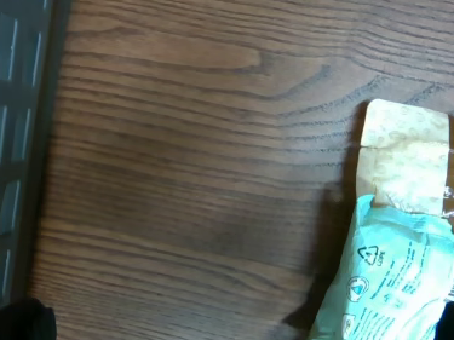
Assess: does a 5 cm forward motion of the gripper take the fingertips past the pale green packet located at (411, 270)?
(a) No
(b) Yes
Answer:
(a) No
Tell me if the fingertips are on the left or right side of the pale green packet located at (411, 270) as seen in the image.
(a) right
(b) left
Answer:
(b) left
